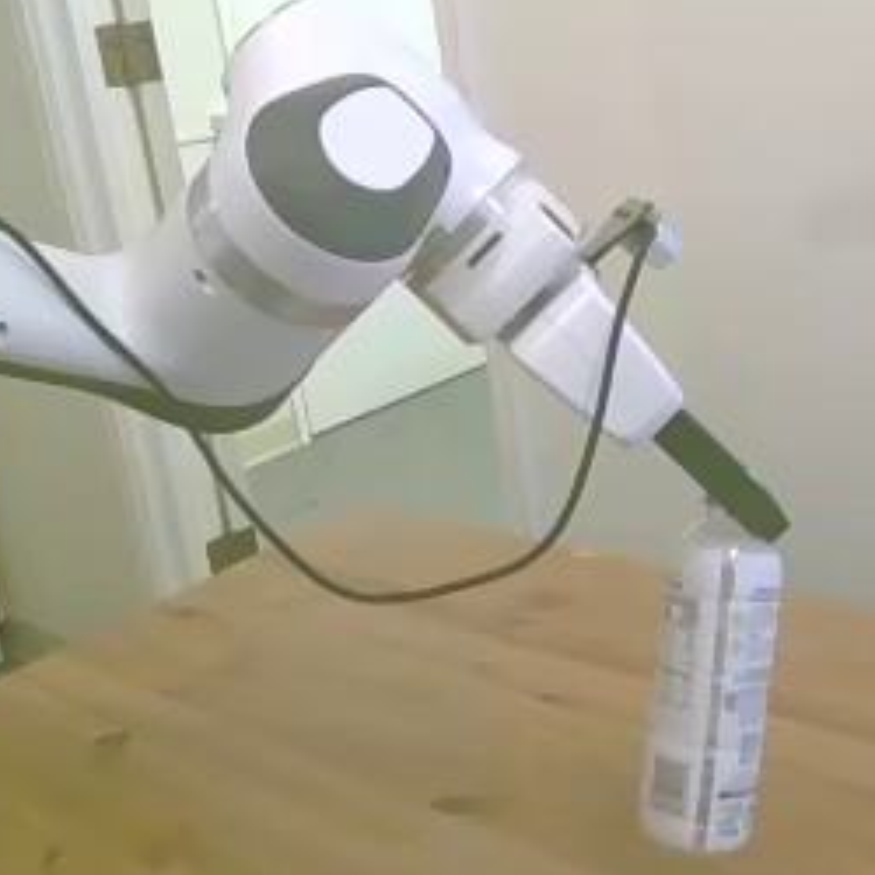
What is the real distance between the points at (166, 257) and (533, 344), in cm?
16.7
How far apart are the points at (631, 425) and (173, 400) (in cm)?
21.0
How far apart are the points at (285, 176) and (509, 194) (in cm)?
13.1
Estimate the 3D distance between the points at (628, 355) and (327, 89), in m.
0.17
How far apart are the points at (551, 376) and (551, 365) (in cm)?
0.5
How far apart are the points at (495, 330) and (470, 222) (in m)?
0.06
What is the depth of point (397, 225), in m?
0.59
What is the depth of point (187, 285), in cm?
60.0
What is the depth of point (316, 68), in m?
0.63
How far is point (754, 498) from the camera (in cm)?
70.2
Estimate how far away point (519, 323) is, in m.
0.62
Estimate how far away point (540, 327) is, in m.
0.61
